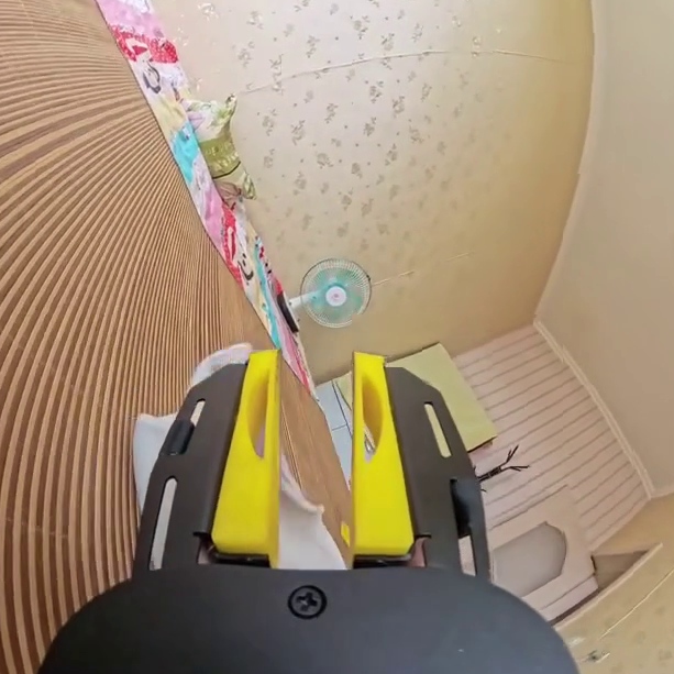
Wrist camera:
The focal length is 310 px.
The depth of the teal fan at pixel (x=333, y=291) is 195.5cm.
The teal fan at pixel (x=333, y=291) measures 44.6cm across.
